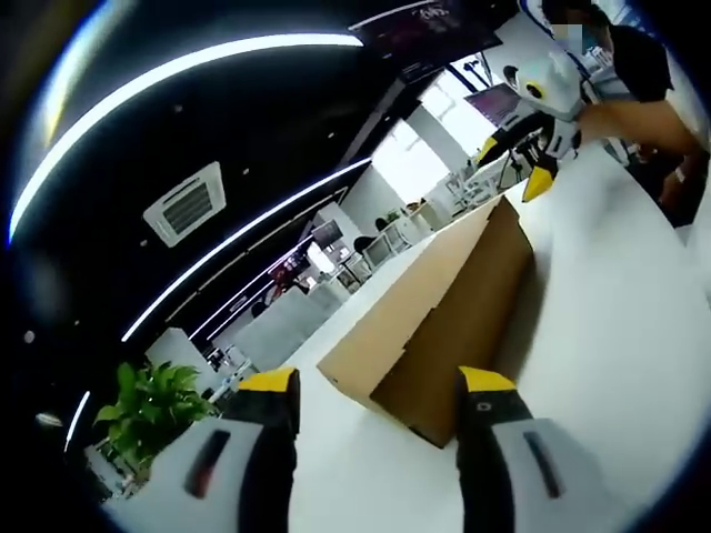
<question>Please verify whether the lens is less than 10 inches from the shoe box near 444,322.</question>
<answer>yes</answer>
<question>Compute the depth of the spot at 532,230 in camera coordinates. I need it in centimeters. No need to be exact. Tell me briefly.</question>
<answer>The distance from the camera to the spot at 532,230 is 34 centimeters.</answer>
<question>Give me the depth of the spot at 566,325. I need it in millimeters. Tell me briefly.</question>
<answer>From where the picture was taken, the spot at 566,325 is about 151 millimeters away.</answer>
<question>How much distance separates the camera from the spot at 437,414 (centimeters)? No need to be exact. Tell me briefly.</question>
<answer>The spot at 437,414 lies at roughly 15 centimeters from the camera.</answer>
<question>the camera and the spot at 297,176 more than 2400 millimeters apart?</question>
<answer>yes</answer>
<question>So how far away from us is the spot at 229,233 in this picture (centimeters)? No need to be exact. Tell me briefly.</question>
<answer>From the viewpoint of this photo, the spot at 229,233 is 349 centimeters away.</answer>
